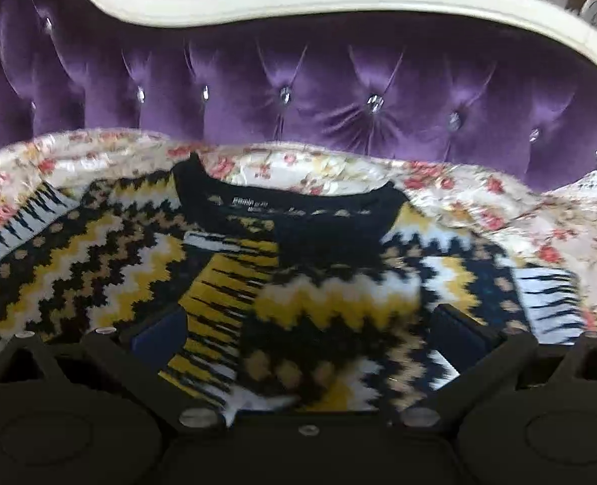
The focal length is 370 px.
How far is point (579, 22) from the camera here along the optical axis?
0.270 meters

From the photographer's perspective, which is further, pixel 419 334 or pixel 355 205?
pixel 355 205

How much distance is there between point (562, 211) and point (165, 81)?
0.452 m

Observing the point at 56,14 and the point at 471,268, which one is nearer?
the point at 471,268

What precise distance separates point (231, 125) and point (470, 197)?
0.853 feet

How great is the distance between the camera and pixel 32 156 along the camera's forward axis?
0.355m

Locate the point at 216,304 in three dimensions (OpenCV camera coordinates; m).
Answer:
(-0.043, 0.033, 0.191)

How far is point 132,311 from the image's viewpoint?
0.187 m

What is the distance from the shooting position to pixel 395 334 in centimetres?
18.2

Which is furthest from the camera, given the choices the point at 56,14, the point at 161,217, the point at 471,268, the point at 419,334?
the point at 56,14

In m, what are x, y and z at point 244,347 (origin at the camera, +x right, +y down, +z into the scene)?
(-0.025, 0.050, 0.171)

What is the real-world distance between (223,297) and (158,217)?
0.103 meters

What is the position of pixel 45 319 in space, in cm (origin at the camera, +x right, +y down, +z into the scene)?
(-14.8, 4.7, 18.0)

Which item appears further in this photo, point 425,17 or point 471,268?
point 425,17

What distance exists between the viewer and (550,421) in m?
0.047

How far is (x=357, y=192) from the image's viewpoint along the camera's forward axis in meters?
0.307

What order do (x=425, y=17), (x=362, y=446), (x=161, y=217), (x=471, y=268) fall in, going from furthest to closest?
(x=425, y=17)
(x=161, y=217)
(x=471, y=268)
(x=362, y=446)

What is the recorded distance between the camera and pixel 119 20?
37.2 centimetres

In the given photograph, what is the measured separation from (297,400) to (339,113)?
28.8 centimetres

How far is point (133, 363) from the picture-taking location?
7.4 centimetres

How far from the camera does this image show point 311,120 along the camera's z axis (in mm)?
368

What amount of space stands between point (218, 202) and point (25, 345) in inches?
8.61

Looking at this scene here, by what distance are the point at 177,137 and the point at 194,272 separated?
0.869 feet
